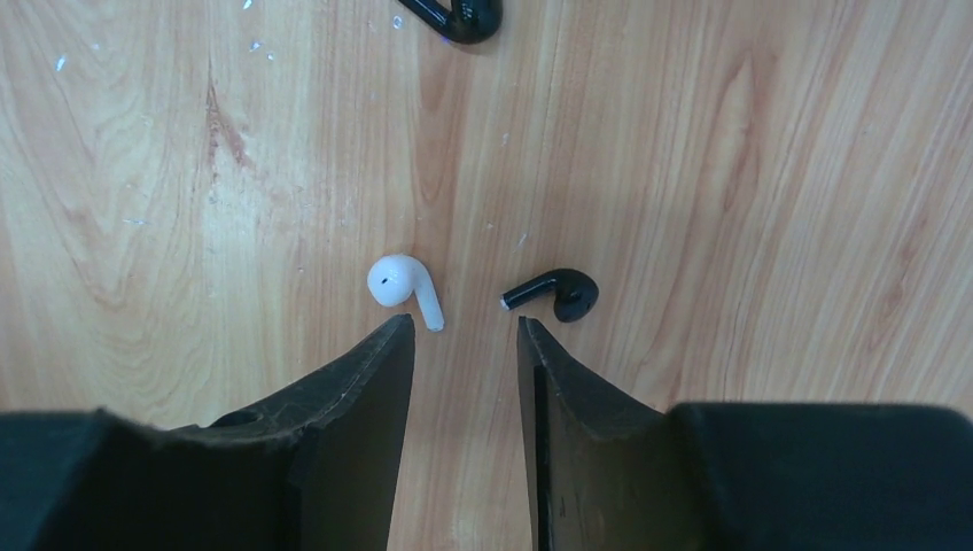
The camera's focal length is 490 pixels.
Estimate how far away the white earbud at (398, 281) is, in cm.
16.6
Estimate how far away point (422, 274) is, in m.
0.162
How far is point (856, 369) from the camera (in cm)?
19.4
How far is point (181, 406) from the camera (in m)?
0.174
